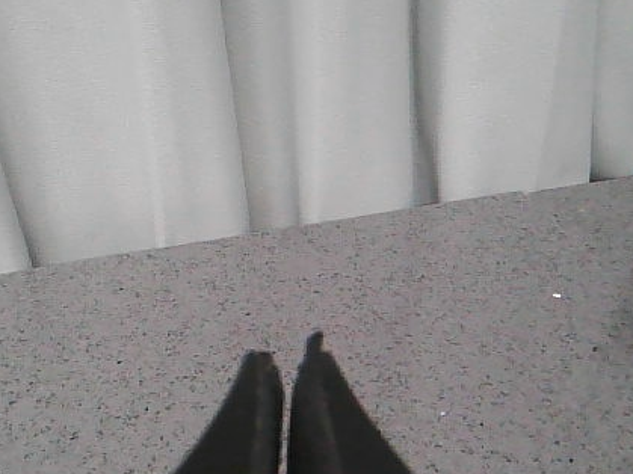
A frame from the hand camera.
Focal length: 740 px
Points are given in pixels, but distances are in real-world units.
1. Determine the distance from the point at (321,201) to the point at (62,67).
In the real scene, the point at (321,201) and the point at (62,67) are separated by 206 mm, point to point.
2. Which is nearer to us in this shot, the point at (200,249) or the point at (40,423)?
Of the point at (200,249) and the point at (40,423), the one in front from the camera's view is the point at (40,423).
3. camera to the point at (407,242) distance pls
The camera sees the point at (407,242) at a depth of 549 mm.
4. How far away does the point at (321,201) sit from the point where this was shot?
From the lens, the point at (321,201) is about 560 mm away.
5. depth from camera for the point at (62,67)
In this image, the depth of the point at (62,67) is roughly 481 mm.
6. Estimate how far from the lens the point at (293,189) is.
The estimated depth of the point at (293,189) from the camera is 565 mm.
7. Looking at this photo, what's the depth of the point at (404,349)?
The range from the camera to the point at (404,349) is 456 mm.
